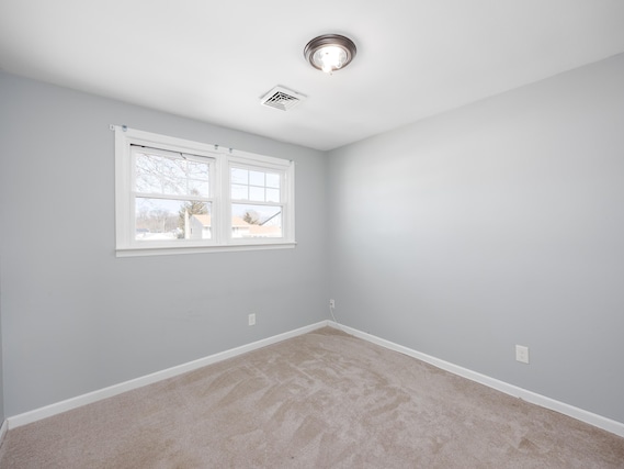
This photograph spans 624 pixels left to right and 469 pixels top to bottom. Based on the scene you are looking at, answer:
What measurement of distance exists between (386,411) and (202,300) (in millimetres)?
1907

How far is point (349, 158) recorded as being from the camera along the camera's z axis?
362 cm

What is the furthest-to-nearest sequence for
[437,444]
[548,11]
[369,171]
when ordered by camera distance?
[369,171], [437,444], [548,11]

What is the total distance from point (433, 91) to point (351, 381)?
2.53 metres

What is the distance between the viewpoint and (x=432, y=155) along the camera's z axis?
2.76 m

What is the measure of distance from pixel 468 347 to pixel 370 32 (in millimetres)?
2582

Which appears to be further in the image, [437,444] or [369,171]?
[369,171]

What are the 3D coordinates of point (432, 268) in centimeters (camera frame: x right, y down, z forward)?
(119, 34, 276)

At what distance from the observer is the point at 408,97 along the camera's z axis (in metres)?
2.37

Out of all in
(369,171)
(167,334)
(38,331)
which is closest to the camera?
(38,331)

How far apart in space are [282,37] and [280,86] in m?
0.52

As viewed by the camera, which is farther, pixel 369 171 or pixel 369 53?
pixel 369 171

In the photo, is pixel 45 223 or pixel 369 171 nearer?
pixel 45 223

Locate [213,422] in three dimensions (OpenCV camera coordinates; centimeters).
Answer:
(-68, 131, 197)

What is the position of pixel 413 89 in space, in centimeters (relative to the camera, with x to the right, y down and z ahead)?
(82, -116, 224)

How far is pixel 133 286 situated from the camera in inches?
95.8

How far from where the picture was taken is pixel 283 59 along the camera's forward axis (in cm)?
187

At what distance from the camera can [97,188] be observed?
2278mm

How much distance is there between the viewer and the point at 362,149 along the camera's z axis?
11.3 ft

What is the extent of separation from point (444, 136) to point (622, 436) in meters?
2.49

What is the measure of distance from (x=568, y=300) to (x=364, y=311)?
1.93 meters

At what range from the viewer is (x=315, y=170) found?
381 centimetres

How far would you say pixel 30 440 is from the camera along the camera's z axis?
1.82 m
